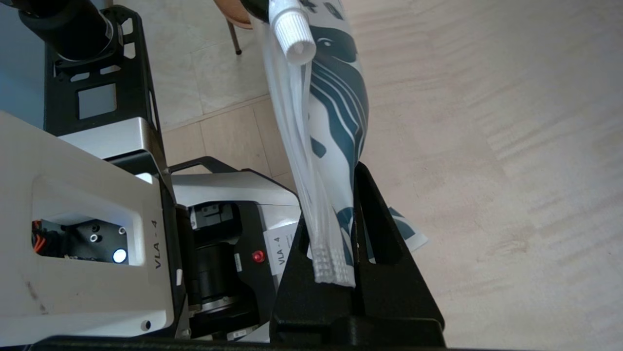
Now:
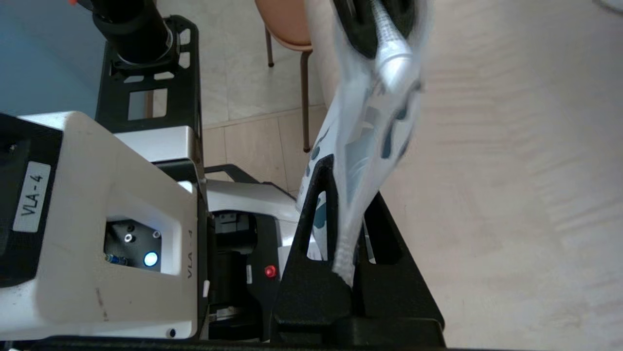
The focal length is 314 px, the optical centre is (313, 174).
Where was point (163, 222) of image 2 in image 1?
[122, 215]
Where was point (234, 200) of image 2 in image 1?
[214, 191]
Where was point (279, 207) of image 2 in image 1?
[259, 192]
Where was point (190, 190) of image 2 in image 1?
[149, 181]
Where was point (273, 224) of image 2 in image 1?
[256, 210]
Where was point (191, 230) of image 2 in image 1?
[154, 221]
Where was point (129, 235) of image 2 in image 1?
[94, 235]
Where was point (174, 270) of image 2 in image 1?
[138, 261]
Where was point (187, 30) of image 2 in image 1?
[129, 19]
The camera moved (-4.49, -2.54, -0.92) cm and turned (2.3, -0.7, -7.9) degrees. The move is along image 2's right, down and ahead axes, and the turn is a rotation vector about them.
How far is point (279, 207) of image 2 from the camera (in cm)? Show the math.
In image 1: (259, 192)
Lens distortion: small
Corrected for the turn = (259, 192) rotated by (-2.3, 0.7, 7.9) degrees = (260, 197)
Shift in x = 260 - 279 = -19 px
Pixels from centre = 260 - 313 = -53 px
Depth = (focal length * move right - pixels from centre * move ahead) / shift = (314 * (-4.49) - (-53) * (-0.92)) / (-19) = (-1409.86 - 48.76) / (-19) = -1458.62 / (-19) = 76.8 cm
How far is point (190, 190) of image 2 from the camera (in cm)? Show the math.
In image 1: (149, 181)
Lens distortion: small
Corrected for the turn = (149, 181) rotated by (-2.3, 0.7, 7.9) degrees = (154, 171)
Shift in x = 154 - 190 = -36 px
Pixels from centre = 154 - 313 = -159 px
Depth = (focal length * move right - pixels from centre * move ahead) / shift = (314 * (-4.49) - (-159) * (-0.92)) / (-36) = (-1409.86 - 146.28) / (-36) = -1556.14 / (-36) = 43.2 cm
